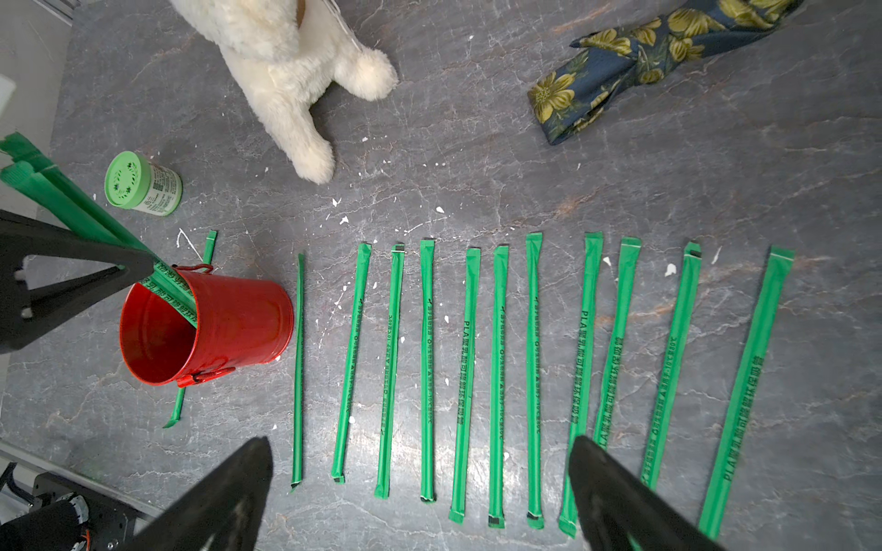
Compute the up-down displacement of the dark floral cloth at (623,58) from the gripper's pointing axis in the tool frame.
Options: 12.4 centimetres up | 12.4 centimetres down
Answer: 12.4 centimetres up
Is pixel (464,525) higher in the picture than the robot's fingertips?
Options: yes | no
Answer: no
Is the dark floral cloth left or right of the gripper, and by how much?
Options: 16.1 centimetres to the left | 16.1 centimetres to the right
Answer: 16.1 centimetres to the right
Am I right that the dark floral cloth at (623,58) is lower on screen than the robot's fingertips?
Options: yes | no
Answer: no
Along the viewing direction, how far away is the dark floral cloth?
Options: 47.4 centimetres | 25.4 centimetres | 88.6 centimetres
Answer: 25.4 centimetres
